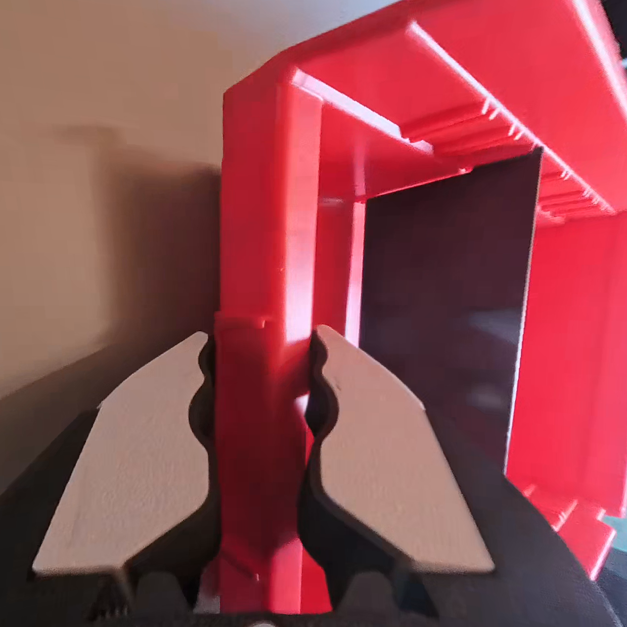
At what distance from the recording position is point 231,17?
16.3 centimetres

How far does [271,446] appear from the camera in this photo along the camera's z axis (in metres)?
0.111

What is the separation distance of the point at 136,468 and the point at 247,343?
0.162ft

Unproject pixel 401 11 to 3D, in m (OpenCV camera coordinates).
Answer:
(0.017, -0.063, 0.099)

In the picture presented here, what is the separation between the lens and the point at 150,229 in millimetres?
138

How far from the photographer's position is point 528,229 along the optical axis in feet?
0.541

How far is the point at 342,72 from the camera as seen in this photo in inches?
4.41

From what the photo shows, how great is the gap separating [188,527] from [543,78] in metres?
0.140

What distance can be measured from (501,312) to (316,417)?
0.330 ft

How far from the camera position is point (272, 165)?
109 millimetres

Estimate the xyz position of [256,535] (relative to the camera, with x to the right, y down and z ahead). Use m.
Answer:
(-0.017, 0.067, 0.113)

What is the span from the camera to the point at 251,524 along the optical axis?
0.115 meters

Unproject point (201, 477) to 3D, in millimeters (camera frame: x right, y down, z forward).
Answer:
(-21, 31, 71)

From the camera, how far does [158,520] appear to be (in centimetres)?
6.2

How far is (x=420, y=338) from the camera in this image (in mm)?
190

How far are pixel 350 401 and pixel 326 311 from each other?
0.323 ft
